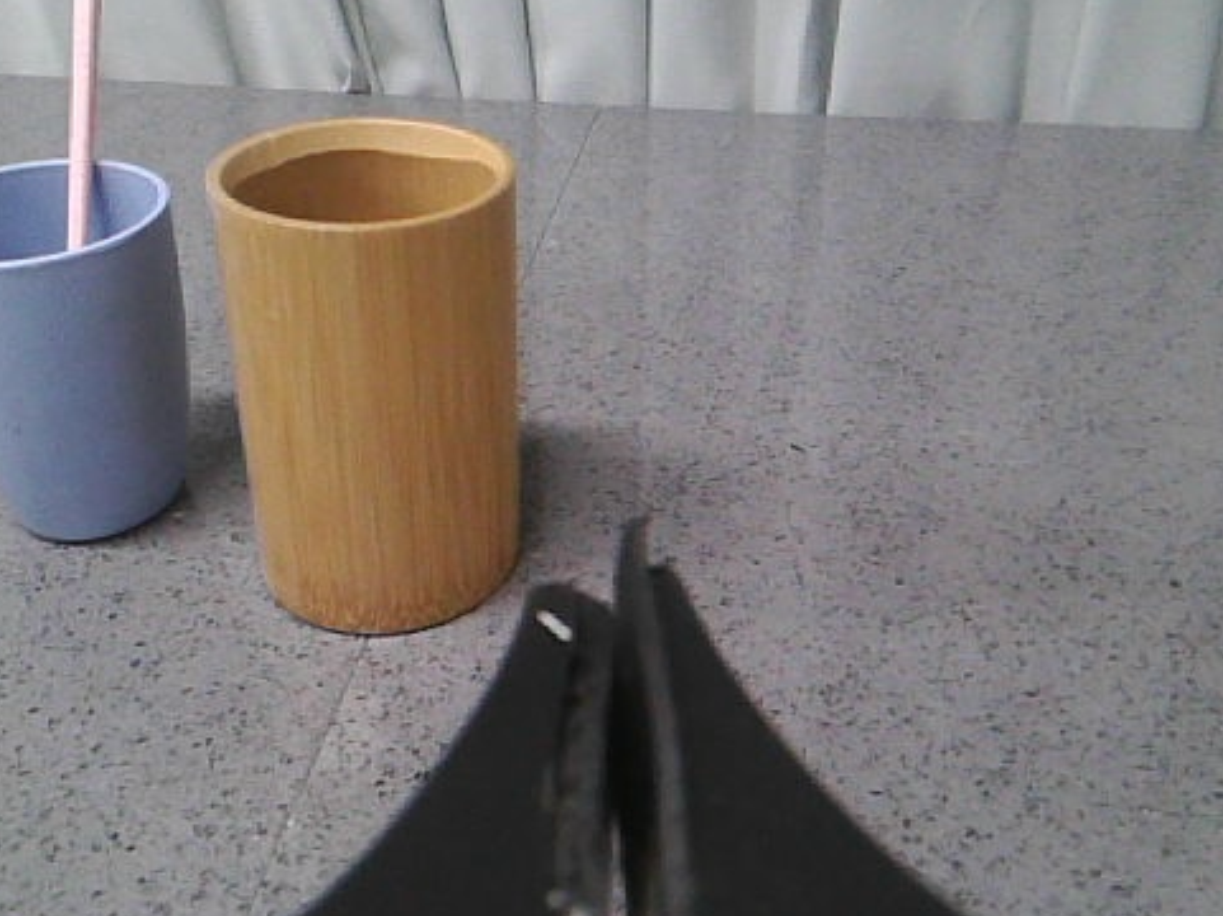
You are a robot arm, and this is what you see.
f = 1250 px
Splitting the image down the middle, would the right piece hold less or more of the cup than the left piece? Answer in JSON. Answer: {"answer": "less"}
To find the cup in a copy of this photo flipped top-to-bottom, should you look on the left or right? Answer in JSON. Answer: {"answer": "left"}
